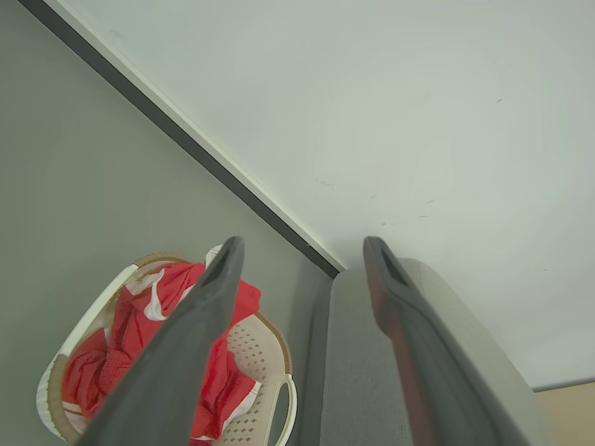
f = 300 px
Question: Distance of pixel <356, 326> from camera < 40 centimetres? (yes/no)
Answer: No

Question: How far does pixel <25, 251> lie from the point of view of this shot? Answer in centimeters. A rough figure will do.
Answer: Approx. 40 centimetres

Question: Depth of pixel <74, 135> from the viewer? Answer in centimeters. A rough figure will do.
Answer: Approx. 52 centimetres

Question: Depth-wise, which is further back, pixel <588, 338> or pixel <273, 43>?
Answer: Pixel <588, 338>

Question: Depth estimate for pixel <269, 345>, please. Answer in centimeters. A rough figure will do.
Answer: Approx. 49 centimetres

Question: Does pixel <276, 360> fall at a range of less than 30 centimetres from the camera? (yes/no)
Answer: No

